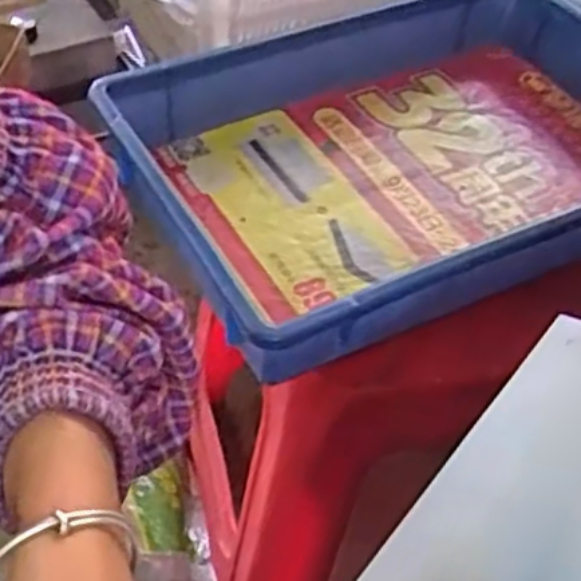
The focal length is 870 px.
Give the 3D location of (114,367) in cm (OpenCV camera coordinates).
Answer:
(-6.3, 2.7, 30.3)

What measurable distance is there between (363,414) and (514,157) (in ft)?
0.948

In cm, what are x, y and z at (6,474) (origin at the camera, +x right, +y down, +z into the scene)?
(-9.2, 6.0, 27.3)

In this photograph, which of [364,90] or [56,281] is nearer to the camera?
[56,281]

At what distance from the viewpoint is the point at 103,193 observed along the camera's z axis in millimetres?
319

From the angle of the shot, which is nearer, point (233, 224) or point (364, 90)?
point (233, 224)

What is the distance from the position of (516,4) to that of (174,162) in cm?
36.6

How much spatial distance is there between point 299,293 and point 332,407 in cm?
8.7

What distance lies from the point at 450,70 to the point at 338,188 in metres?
0.219

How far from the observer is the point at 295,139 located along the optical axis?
2.477ft

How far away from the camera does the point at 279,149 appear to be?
2.451ft

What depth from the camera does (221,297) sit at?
0.545 m

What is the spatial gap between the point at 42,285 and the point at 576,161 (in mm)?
583

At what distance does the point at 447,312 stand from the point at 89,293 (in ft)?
1.161

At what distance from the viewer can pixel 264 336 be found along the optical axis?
1.718 feet

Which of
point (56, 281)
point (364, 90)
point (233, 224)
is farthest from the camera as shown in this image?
point (364, 90)

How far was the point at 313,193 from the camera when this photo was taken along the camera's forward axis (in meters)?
0.709

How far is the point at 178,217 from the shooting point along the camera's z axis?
0.578m

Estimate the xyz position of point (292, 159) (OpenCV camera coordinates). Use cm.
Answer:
(0.0, -10.9, 73.7)

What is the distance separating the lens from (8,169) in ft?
1.037

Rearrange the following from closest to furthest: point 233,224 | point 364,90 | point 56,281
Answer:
point 56,281 → point 233,224 → point 364,90

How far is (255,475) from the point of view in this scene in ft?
2.147
